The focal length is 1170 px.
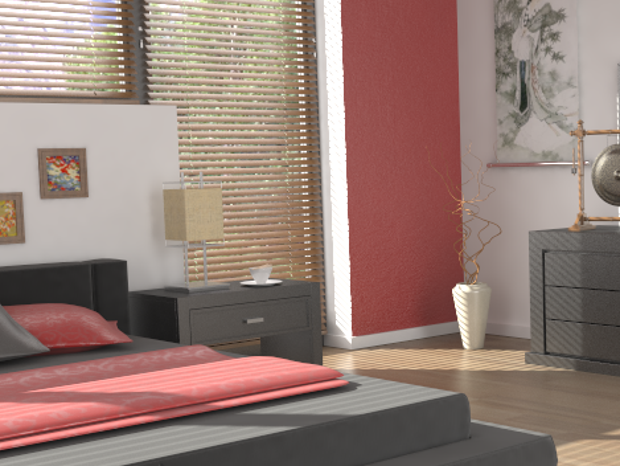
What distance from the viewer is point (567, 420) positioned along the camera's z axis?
13.4 feet

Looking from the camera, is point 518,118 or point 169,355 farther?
point 518,118

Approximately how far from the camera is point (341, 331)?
5.99 meters

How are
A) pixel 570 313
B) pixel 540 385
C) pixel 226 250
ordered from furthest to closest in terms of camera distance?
pixel 226 250 > pixel 570 313 > pixel 540 385

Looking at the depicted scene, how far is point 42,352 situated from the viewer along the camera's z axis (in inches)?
160

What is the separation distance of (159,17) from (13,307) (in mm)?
1761

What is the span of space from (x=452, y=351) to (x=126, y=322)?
1688 mm

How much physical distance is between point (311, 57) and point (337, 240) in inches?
36.4

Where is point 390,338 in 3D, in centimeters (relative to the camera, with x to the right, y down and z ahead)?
(42, 54, 606)

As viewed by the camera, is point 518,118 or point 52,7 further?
point 518,118

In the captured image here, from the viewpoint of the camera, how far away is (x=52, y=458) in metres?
2.59

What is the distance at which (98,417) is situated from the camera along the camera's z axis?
2.84m

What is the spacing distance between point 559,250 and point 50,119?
2207mm

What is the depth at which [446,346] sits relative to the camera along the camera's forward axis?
5893 mm

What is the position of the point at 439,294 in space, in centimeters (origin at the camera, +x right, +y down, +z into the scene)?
(70, 33, 629)

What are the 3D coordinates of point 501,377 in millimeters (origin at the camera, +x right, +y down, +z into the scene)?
(817, 619, 4946)

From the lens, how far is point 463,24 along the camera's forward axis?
247 inches

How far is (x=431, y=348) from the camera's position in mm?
5827

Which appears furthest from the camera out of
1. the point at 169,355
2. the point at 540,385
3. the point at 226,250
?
the point at 226,250

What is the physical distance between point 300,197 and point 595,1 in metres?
1.74

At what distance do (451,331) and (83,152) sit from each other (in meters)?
2.34

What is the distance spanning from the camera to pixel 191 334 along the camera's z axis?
186 inches

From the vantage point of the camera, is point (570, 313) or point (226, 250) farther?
point (226, 250)
